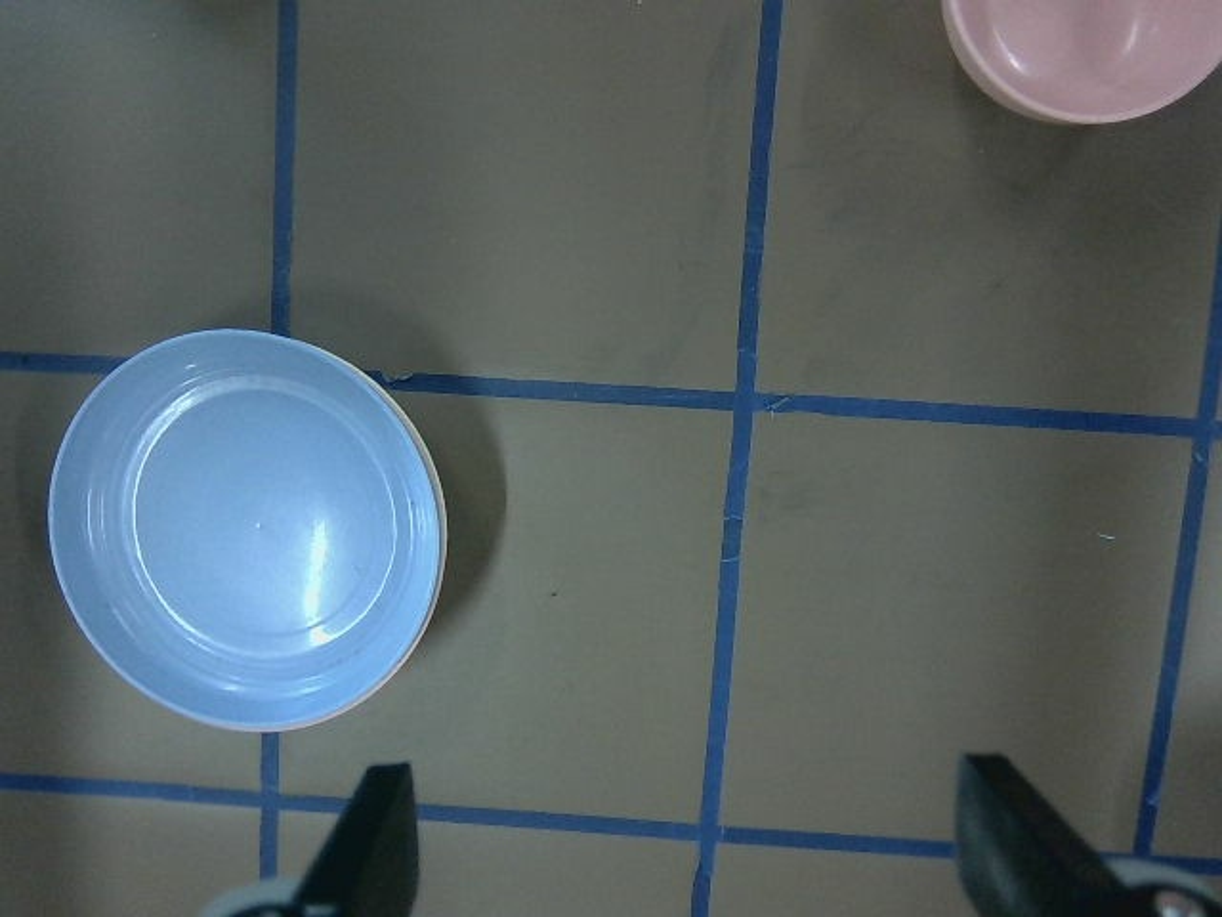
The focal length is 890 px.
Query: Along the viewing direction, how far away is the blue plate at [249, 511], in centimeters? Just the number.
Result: 47.6
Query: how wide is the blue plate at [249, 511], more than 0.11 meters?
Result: yep
